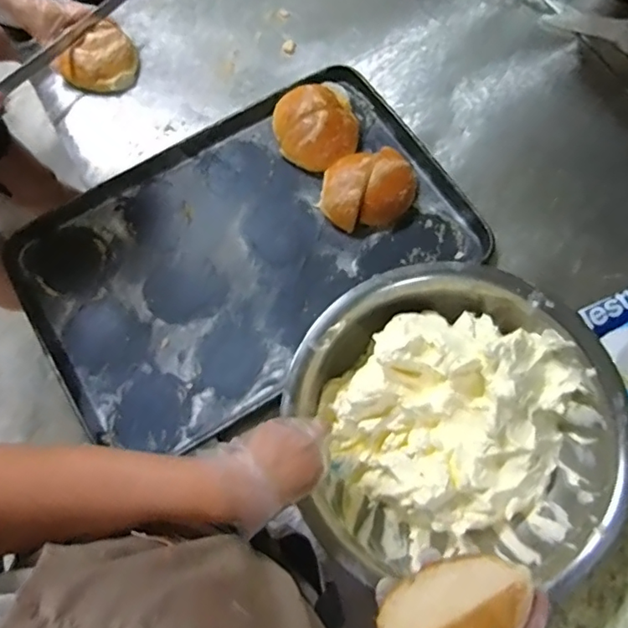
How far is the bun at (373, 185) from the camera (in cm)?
77.1
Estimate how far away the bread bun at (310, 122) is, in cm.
81.1
